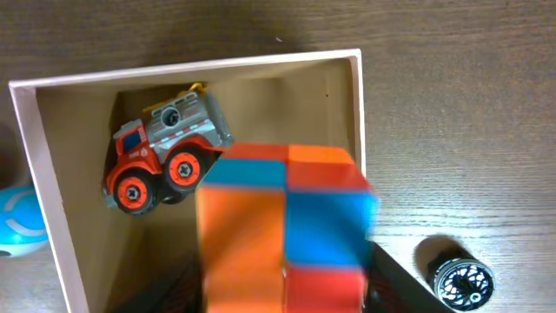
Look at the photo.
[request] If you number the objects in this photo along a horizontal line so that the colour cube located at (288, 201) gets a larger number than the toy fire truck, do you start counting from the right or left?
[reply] Left
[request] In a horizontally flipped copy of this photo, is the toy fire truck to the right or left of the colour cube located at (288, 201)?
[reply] Right
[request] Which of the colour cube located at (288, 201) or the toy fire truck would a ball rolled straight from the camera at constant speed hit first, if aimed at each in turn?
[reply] The colour cube
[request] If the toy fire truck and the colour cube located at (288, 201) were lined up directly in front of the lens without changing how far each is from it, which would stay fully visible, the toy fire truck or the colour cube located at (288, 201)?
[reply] The colour cube
